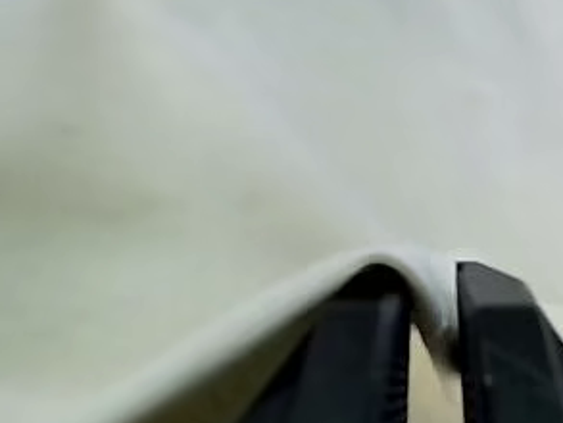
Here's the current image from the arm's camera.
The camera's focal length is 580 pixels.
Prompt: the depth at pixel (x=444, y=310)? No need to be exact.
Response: The camera is 8 cm from pixel (x=444, y=310).

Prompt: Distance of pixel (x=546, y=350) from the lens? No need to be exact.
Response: 7 cm or so.

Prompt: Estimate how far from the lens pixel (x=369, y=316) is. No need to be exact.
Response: It's roughly 7 cm from the lens.

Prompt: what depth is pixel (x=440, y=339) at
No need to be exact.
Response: Close to 8 cm.

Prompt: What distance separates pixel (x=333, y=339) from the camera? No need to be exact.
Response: That's 7 cm.

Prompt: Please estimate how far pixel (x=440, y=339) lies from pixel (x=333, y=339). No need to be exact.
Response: They're about 2 cm apart.

